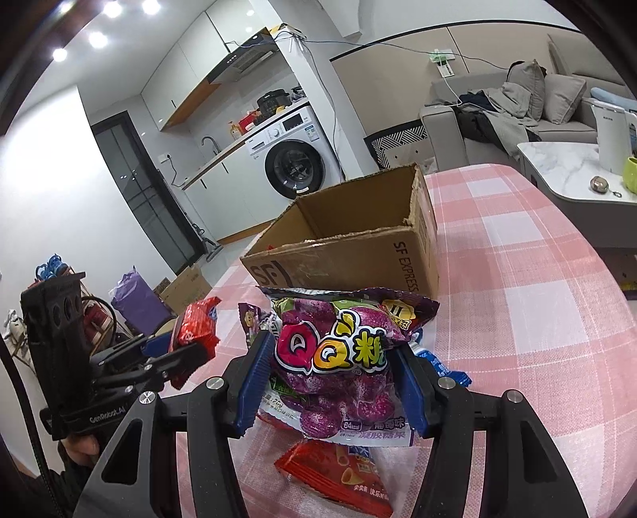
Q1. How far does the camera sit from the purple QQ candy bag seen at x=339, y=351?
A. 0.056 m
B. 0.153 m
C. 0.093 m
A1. C

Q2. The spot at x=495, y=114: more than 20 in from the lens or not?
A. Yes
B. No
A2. A

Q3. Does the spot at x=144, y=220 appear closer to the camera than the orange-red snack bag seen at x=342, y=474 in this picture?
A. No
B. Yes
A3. A

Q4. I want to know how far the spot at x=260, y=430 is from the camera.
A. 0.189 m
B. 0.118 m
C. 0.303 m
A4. A

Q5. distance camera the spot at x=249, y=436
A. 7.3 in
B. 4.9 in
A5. A

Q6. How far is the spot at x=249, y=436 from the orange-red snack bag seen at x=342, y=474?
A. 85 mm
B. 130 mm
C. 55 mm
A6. B

